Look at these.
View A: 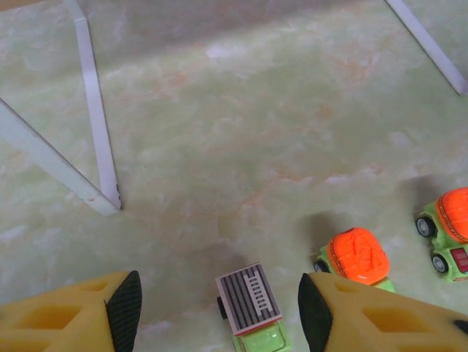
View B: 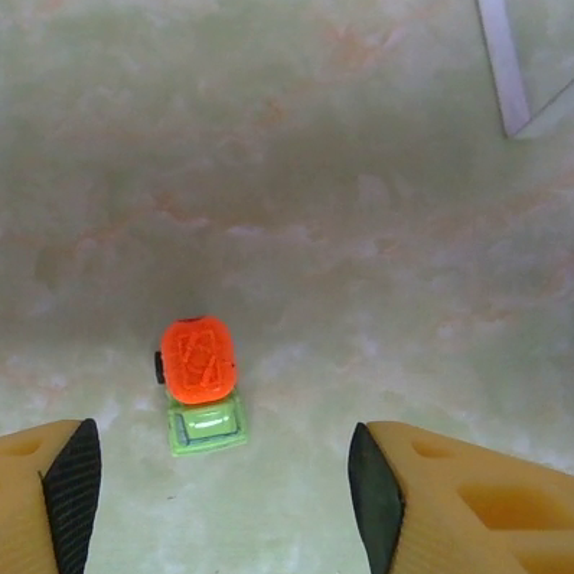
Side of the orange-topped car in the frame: left.
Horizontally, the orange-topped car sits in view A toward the right.
